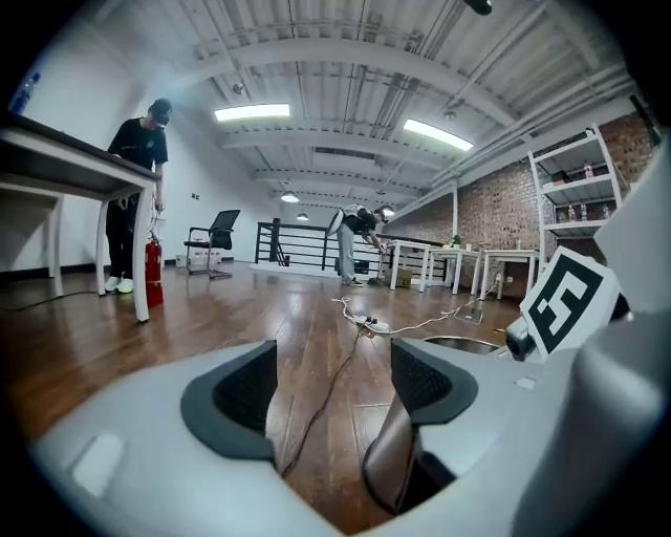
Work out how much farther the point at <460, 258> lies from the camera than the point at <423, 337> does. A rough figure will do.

around 5 ft

